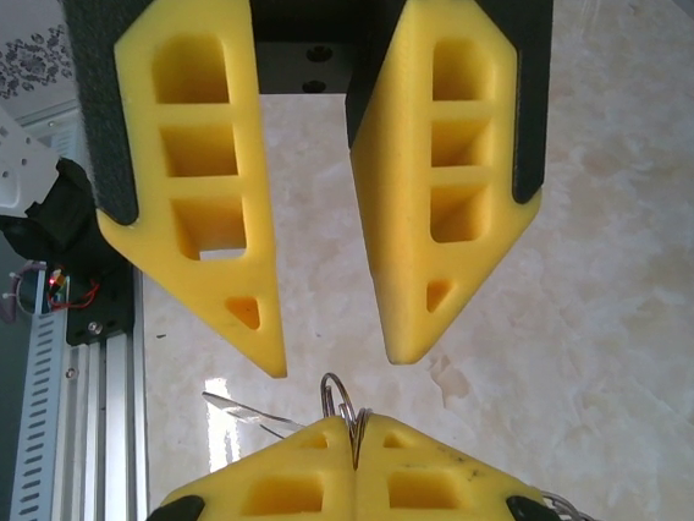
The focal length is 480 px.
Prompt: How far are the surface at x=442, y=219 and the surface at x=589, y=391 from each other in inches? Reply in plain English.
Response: Somewhere around 14.1 in.

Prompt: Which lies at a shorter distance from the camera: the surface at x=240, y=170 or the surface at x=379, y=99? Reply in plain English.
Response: That's the surface at x=240, y=170.

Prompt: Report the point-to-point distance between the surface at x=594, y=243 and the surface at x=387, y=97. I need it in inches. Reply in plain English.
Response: They're about 16.7 in apart.

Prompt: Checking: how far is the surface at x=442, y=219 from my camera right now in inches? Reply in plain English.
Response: About 3.9 in from the camera.

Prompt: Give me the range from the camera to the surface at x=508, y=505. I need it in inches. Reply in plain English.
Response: Around 2.4 in.

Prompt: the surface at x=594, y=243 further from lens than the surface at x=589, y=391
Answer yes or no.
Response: Yes

